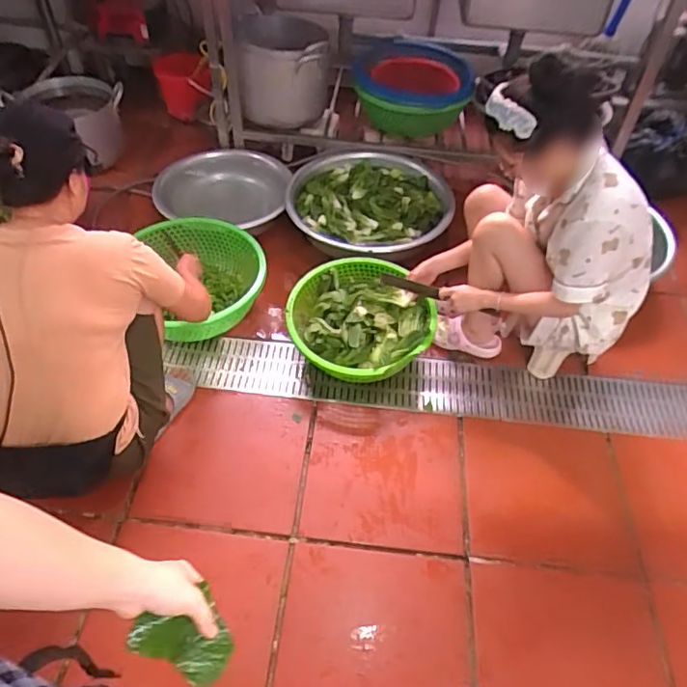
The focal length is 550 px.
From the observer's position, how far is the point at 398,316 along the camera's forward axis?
1.585 m

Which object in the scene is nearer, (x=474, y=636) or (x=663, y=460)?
(x=474, y=636)

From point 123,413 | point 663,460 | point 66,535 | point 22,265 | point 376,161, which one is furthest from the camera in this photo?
point 376,161

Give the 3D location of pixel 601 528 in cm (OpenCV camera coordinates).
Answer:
(61.6, 44.1, 131.5)

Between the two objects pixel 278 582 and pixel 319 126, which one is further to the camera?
pixel 319 126

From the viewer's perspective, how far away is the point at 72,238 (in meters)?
1.072

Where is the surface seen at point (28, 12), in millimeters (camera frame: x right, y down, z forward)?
(-1153, -1213, 2017)

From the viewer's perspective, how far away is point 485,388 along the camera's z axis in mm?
1605

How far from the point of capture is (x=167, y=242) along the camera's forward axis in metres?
1.689

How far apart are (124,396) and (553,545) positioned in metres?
1.027

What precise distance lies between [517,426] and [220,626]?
112.8 cm

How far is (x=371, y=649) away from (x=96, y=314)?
35.41 inches

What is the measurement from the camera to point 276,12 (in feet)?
5.640

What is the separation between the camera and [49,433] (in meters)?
1.099

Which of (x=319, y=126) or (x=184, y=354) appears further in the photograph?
(x=319, y=126)

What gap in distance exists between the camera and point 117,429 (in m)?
1.163

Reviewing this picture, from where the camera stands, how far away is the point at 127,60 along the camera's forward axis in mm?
2275

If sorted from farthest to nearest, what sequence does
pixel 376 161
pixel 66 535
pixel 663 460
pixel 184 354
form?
pixel 376 161
pixel 184 354
pixel 663 460
pixel 66 535

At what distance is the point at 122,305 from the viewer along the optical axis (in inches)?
44.17

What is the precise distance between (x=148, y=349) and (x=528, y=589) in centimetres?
101.4

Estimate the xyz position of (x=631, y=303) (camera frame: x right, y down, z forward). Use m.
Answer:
(0.672, -0.093, 1.287)

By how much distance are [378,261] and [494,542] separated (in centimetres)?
86.6

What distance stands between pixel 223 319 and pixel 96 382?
1.733ft
